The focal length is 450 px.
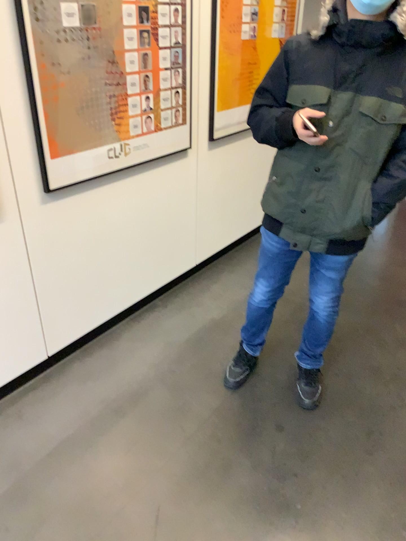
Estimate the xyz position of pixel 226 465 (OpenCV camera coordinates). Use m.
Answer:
(0.09, 0.75, 1.69)

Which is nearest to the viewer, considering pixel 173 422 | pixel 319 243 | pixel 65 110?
pixel 319 243

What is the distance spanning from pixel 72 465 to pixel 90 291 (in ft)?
2.60

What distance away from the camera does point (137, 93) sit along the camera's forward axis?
2.00 m

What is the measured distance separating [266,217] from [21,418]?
1303mm

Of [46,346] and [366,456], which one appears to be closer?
[366,456]

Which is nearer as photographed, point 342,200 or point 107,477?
point 342,200

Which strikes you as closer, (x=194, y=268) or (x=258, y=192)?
(x=194, y=268)

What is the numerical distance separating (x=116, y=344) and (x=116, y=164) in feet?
2.97

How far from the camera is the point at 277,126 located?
57.3 inches

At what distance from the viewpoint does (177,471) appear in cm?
166

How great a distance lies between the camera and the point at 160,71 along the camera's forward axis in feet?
6.86

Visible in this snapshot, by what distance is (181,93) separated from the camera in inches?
88.5

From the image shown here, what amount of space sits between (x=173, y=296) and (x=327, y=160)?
1.47 m

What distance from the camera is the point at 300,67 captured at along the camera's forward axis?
1445 mm

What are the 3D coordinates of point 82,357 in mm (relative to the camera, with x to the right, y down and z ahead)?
(-585, 453, 2195)

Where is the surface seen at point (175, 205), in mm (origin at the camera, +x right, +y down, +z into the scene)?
(-149, -334, 2516)

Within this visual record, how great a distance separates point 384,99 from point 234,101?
1.41 m

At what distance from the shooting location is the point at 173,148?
2.30 m

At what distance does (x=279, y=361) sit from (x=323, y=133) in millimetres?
1194

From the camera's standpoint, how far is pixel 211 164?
267 cm

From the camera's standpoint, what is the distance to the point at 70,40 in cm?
165

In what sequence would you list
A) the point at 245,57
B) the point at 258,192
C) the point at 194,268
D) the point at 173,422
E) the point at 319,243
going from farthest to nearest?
the point at 258,192, the point at 194,268, the point at 245,57, the point at 173,422, the point at 319,243
